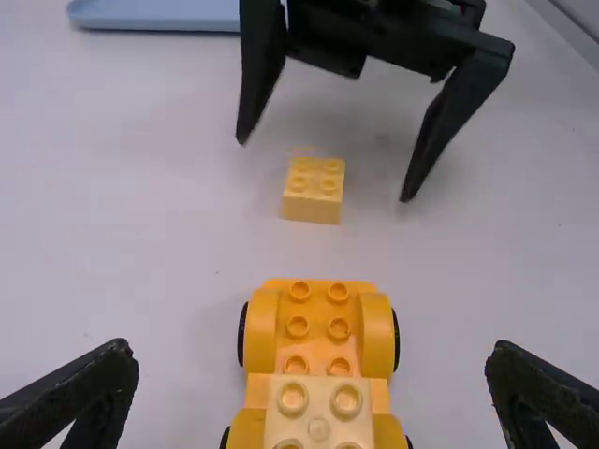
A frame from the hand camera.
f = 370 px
Kindly provide the distance between the point at 549,398 and the point at 351,63. Answer in a sentence. Measured in 3D, the distance from the point at 549,398 to the point at 351,63 is 20.7 cm.
How far back from the lens is the point at 549,398? Answer in a sentence. The picture puts the point at 549,398 at a depth of 7.1 cm.
What is the Euclidean distance between the point at 112,61 and the point at 132,136? Answer in a sentence. In the real scene, the point at 112,61 and the point at 132,136 are separated by 12.9 cm, point to point.
How much distance separates the camera from the point at 351,63? Answer in a sentence. The camera is separated from the point at 351,63 by 22.6 cm.
Can you estimate how far the point at 7,305 is from the point at 558,418? Answer in a sentence. The distance of the point at 558,418 from the point at 7,305 is about 21.7 cm.
